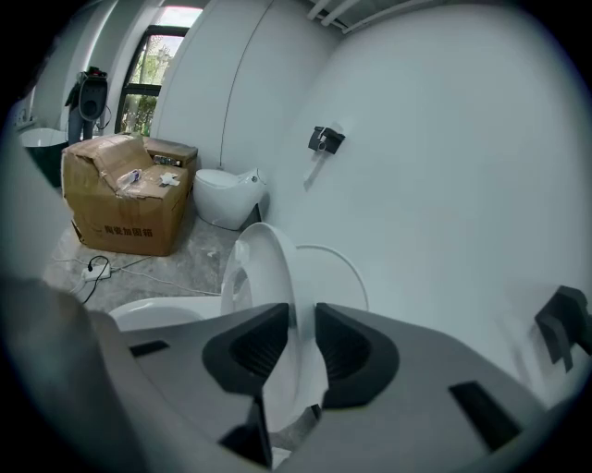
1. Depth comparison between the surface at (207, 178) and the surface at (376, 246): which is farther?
the surface at (207, 178)
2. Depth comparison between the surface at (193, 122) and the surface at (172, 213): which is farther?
the surface at (193, 122)
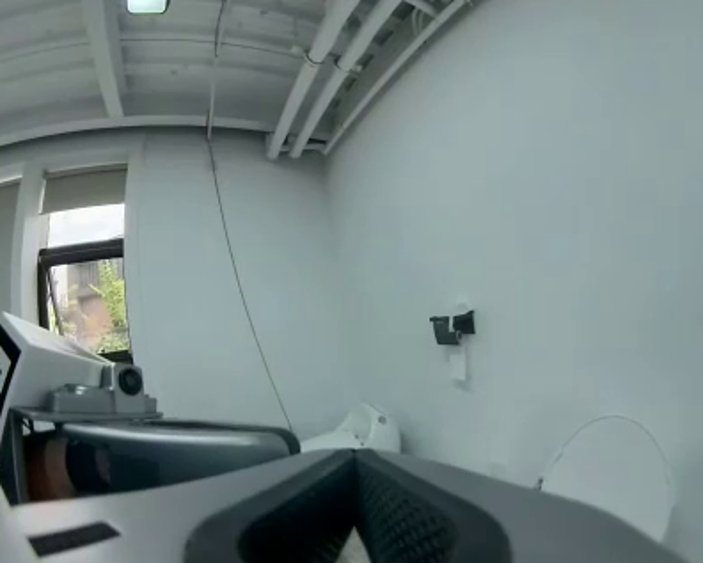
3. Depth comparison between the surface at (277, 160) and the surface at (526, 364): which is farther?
the surface at (277, 160)
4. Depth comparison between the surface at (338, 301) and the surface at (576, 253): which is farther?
the surface at (338, 301)
